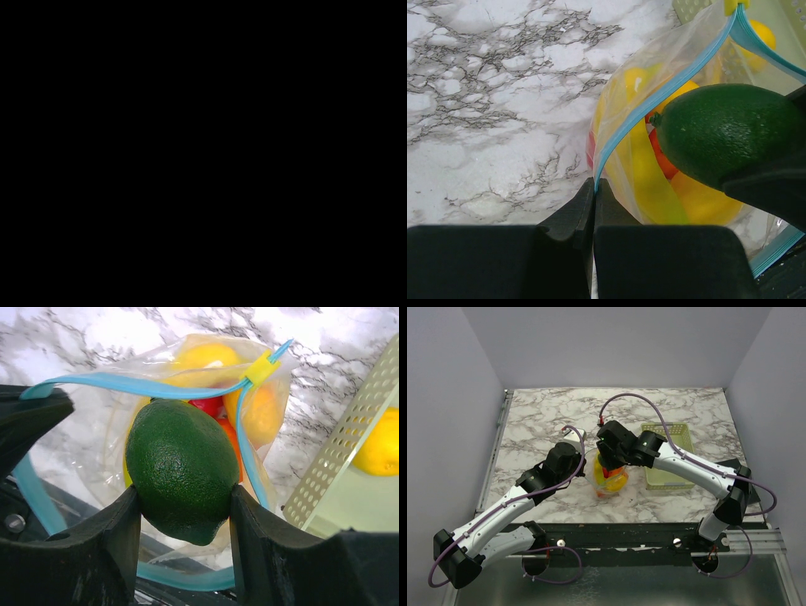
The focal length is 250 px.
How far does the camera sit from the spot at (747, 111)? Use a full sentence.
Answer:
The distance between the lens and the spot at (747, 111) is 121 millimetres.
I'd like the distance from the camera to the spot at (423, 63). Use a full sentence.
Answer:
The spot at (423, 63) has a depth from the camera of 320 millimetres.
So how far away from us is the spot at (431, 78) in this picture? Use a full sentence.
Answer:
From the look of it, the spot at (431, 78) is 318 millimetres from the camera.
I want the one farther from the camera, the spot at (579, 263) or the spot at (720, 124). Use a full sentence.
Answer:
Given the spot at (579, 263) and the spot at (720, 124), the farther one from the lens is the spot at (720, 124).
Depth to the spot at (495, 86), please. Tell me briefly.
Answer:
The depth of the spot at (495, 86) is 329 millimetres.
